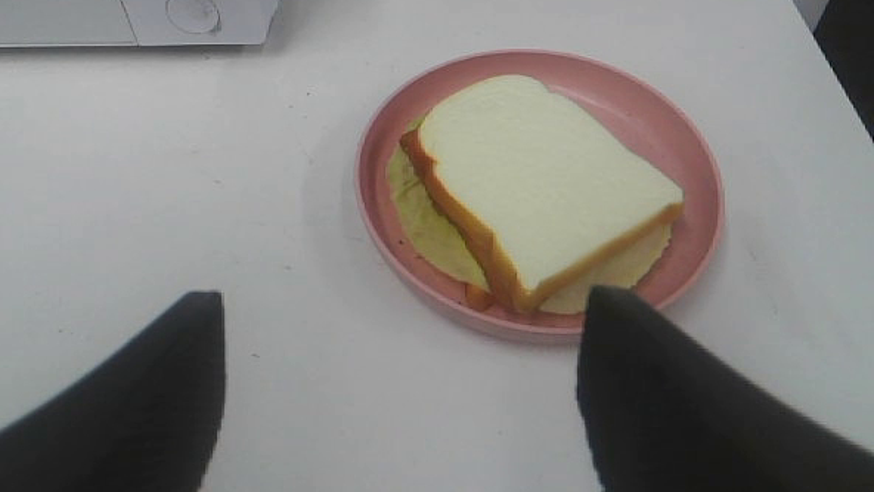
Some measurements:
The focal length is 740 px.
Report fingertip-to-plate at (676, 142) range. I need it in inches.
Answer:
Roughly 14.6 inches.
